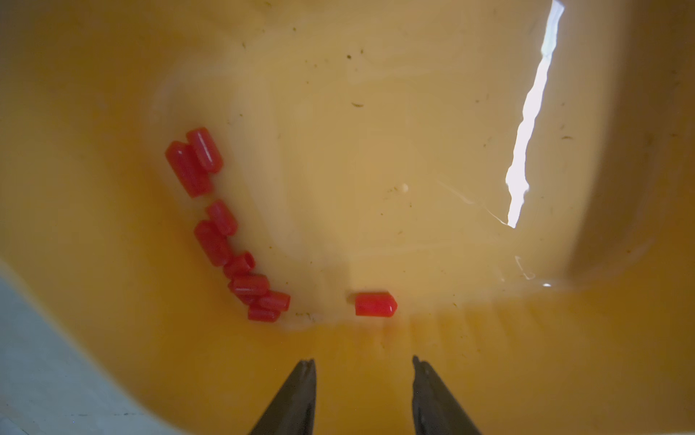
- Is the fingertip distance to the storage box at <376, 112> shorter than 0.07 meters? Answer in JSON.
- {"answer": false}
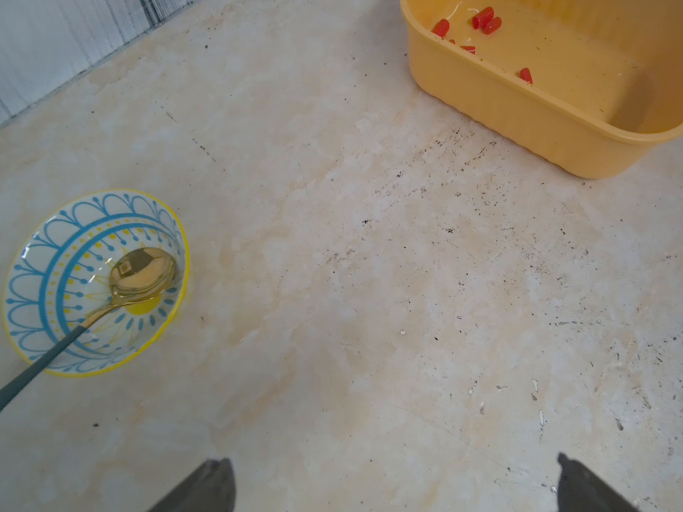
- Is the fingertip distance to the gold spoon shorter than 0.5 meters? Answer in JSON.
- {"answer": true}
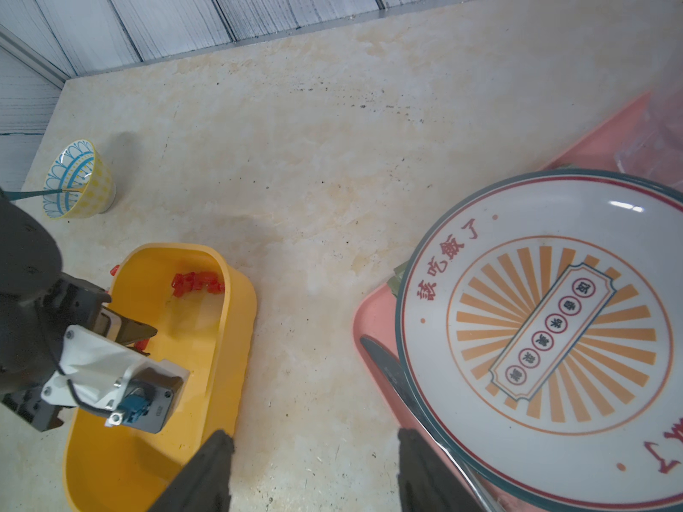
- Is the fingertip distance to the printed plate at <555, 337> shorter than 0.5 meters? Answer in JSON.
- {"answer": true}
